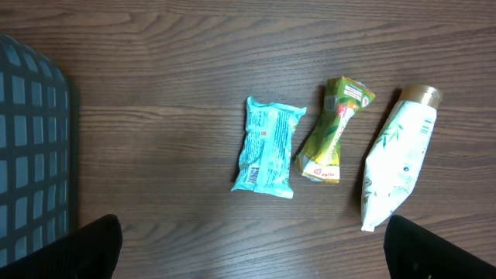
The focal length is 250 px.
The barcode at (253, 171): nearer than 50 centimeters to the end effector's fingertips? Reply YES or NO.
YES
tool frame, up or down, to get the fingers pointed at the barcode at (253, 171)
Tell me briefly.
You'd move down.
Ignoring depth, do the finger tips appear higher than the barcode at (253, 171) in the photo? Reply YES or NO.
NO.
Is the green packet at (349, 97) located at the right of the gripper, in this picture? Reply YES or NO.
YES
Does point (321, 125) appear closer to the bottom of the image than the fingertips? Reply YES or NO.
NO.
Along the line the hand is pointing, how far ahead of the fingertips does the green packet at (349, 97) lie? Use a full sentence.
Moving straight along its axis, the tool tip reaches the level of the green packet at (349, 97) after 21.7 centimeters.
